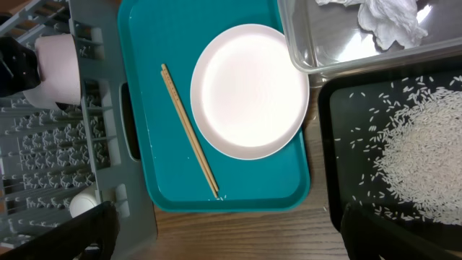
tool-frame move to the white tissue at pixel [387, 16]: 15.4 centimeters to the right, 7.7 centimeters up, 18.1 centimeters forward.
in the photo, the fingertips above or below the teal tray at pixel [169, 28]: Below.
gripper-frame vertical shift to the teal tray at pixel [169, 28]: 6.2 centimeters up.
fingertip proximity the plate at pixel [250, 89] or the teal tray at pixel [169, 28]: The plate.
